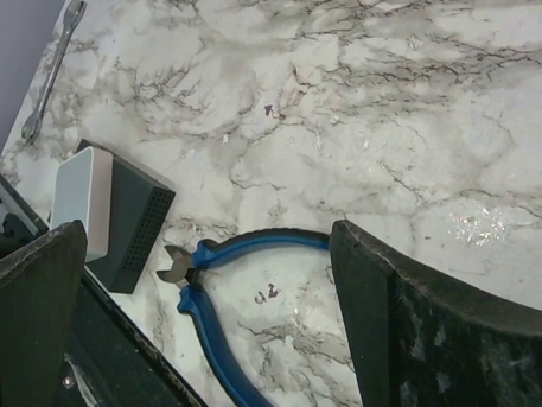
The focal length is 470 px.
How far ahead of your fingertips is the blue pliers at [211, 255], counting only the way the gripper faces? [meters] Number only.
0.085

